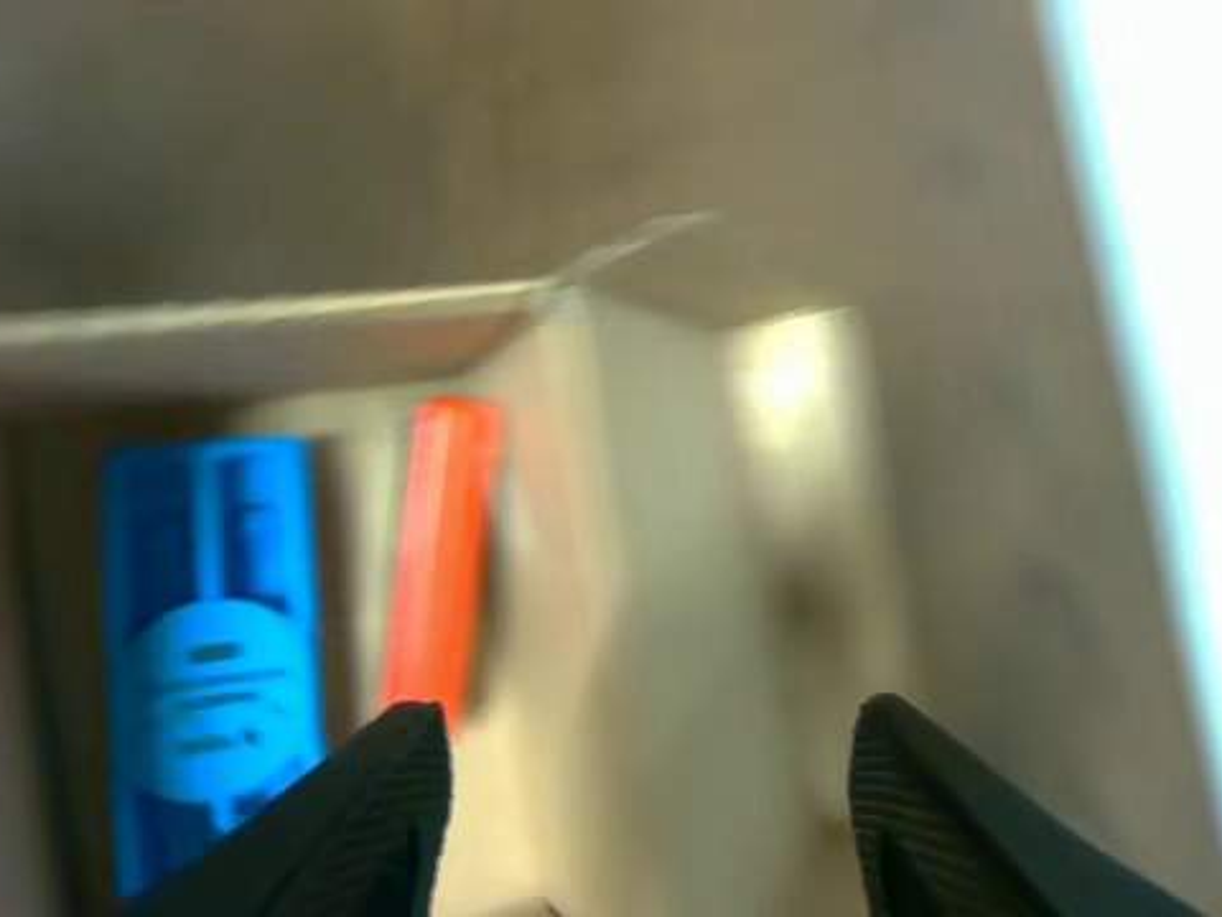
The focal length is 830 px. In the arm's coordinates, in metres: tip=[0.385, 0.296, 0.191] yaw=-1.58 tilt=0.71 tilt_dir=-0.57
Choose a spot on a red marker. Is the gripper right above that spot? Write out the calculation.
Red marker: pixel (434, 589)
Spot straight below the gripper: (408, 651)
Error right in the image: about 0.006 m
Error up in the image: about 0.018 m
Image right, in the arm's axes = (cos(yaw), sin(yaw)) = (cos(-1.58), sin(-1.58)) = (-0.009, -1.000)
Image up, in the arm's axes = (-sin(yaw), cos(yaw)) = (1.000, -0.009)
Move = error right * image right + error up * image up = 0.006 * (-0.009, -1.000) + 0.018 * (1.000, -0.009) = (0.018, -0.006) m
New position = tip + move = (0.385, 0.296) + (0.018, -0.006) = (0.403, 0.290) m
Length of the move = sqrt(0.018^2 + (-0.006)^2) = 0.019 m
Lined up (within 0.02 m)? 0.019 < 0.02, so yes
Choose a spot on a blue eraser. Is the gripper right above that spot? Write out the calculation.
Blue eraser: pixel (207, 500)
Spot straight below the gripper: (408, 651)
Error right in the image: about -0.057 m
Error up in the image: about 0.042 m
Image right, in the arm's axes = (cos(yaw), sin(yaw)) = (cos(-1.58), sin(-1.58)) = (-0.009, -1.000)
Image up, in the arm's axes = (-sin(yaw), cos(yaw)) = (1.000, -0.009)
Move = error right * image right + error up * image up = -0.057 * (-0.009, -1.000) + 0.042 * (1.000, -0.009) = (0.043, 0.057) m
New position = tip + move = (0.385, 0.296) + (0.043, 0.057) = (0.428, 0.353) m
Length of the move = sqrt(0.043^2 + 0.057^2) = 0.071 m
Lined up (within 0.02 m)? 0.071 >= 0.02, so no
